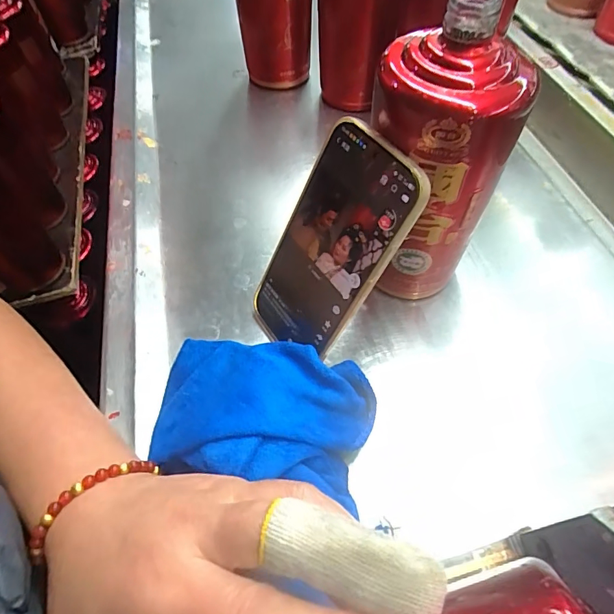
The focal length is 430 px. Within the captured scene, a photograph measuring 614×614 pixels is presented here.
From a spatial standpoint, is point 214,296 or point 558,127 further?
point 558,127

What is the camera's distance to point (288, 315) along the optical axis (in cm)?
31.3

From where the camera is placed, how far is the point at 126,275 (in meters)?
0.357

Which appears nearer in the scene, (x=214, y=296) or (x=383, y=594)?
(x=383, y=594)

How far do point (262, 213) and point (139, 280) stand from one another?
12.3cm

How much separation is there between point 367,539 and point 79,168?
0.698 m

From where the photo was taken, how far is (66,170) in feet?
2.190

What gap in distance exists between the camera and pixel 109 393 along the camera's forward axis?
11.90 inches

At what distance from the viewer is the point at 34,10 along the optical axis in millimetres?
677

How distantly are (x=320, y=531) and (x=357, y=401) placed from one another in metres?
0.126

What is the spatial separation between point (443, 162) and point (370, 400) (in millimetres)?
151

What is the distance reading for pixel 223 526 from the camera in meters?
0.168

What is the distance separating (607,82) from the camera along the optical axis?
422 mm

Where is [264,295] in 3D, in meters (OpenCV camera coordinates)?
(-0.032, -0.009, 0.325)

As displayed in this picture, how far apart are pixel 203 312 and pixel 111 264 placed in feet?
0.299

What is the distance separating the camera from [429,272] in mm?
306

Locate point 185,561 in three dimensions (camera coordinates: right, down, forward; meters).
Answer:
(-0.044, 0.092, 0.164)

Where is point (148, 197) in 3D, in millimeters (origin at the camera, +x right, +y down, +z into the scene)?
(-149, -103, 409)

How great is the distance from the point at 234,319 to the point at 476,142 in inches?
8.32

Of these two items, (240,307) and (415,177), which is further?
(240,307)

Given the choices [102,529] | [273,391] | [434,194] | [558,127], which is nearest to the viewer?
[102,529]

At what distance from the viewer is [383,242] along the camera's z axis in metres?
0.238

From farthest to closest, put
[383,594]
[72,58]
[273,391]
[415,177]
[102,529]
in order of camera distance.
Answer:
[72,58] > [273,391] > [415,177] > [102,529] > [383,594]
